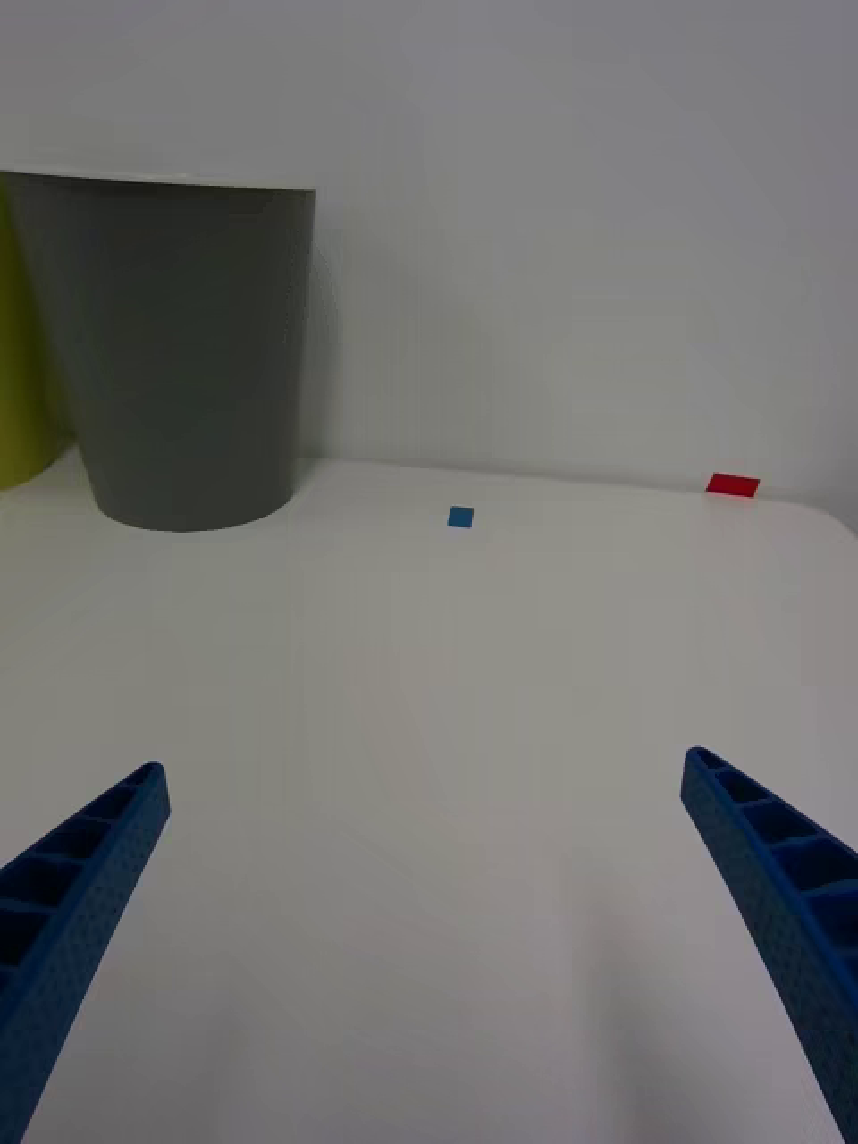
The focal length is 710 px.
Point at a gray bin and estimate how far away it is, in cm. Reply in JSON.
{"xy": [177, 351], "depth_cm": 44.5}
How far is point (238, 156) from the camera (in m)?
0.55
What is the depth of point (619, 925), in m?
0.26
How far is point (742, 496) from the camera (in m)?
0.65
